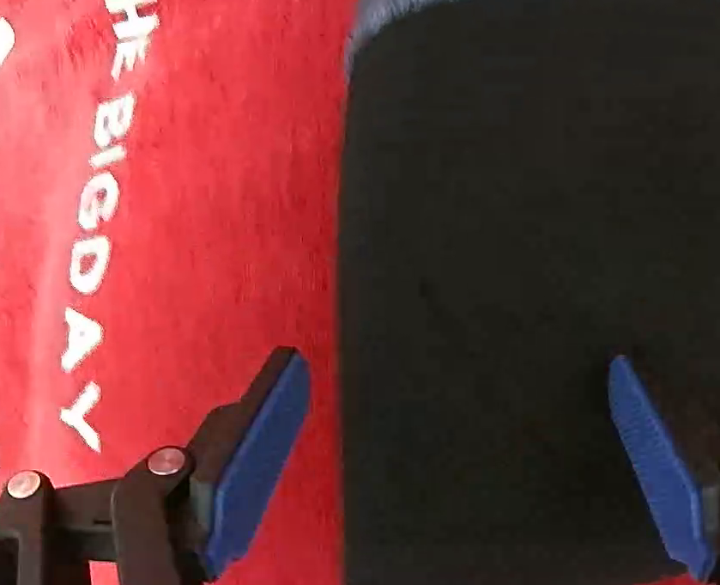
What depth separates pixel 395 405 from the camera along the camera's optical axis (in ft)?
0.414

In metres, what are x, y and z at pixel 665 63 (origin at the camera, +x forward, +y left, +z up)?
(0.112, -0.079, 0.059)

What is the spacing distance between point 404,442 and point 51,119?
31.9 centimetres

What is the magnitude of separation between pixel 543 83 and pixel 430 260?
5.5cm

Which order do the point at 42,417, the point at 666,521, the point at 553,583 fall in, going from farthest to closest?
the point at 42,417 > the point at 553,583 > the point at 666,521

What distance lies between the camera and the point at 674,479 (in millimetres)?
69

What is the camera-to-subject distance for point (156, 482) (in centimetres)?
7.5

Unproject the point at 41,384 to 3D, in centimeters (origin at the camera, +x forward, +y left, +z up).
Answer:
(26.0, 18.3, -5.7)

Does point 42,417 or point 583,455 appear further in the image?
point 42,417

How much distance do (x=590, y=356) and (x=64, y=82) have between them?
351mm

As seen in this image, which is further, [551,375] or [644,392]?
[551,375]

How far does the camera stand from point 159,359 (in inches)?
8.77

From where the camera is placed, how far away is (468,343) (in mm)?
122

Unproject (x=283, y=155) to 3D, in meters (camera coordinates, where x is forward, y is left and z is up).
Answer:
(0.223, 0.034, 0.058)

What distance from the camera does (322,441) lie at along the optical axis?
0.636 ft

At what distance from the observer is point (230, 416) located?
0.093 meters

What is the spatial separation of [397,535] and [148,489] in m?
0.067

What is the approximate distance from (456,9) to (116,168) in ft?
0.671

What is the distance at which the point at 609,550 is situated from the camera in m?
0.103

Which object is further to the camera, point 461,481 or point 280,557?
point 280,557

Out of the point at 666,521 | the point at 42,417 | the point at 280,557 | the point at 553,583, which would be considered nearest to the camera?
the point at 666,521

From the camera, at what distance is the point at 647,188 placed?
11.2cm

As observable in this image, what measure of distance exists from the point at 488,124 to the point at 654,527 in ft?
0.354
